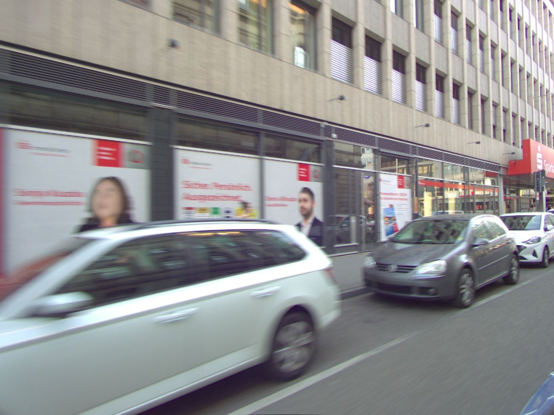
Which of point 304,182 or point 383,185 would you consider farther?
point 383,185

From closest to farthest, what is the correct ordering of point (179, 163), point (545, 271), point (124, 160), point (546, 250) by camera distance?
point (124, 160) → point (179, 163) → point (545, 271) → point (546, 250)

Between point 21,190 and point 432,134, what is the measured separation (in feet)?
46.2

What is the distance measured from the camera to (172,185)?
7.38 metres

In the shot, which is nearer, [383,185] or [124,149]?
[124,149]

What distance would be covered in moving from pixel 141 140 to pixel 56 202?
188 centimetres

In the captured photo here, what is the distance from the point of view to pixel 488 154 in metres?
18.4

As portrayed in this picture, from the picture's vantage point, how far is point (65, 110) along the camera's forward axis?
24.6 ft

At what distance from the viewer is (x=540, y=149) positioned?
2057cm

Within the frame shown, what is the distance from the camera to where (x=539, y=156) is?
20.4 meters

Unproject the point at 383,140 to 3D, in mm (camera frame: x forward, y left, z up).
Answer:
(12372, -3886, 2361)

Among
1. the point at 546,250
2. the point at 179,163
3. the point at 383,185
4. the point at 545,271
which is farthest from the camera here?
the point at 383,185

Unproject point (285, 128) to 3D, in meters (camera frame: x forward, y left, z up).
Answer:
(9.14, -0.22, 2.02)

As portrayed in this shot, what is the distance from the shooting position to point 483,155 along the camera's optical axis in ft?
58.8

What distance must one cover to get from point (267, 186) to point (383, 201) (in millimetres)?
5238

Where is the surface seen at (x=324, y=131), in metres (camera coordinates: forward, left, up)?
(10.39, -1.45, 2.23)

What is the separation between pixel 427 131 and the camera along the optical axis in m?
14.2

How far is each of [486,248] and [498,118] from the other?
17.9 meters

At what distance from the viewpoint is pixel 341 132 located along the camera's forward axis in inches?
428

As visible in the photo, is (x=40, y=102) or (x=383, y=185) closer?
(x=40, y=102)

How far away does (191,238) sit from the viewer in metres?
2.83

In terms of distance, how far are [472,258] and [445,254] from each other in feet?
1.98

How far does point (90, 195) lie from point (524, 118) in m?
27.1
